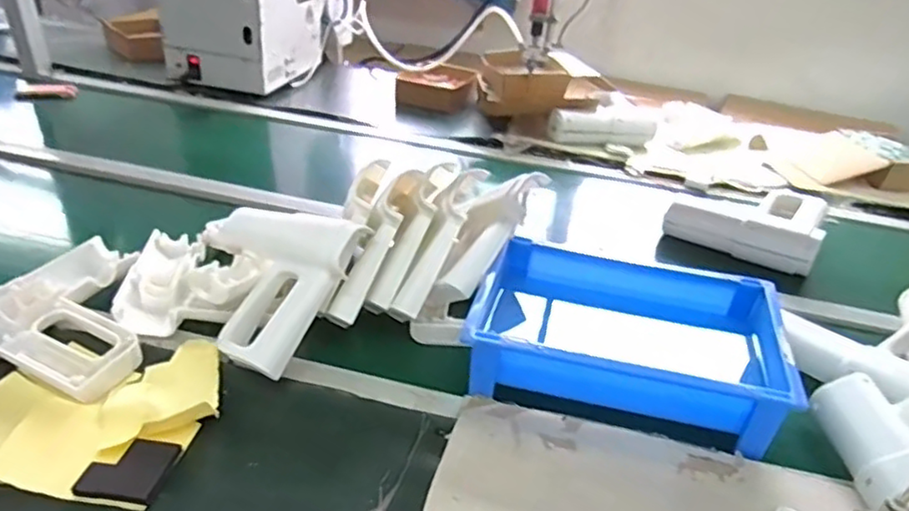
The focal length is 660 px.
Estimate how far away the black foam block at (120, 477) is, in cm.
52.9
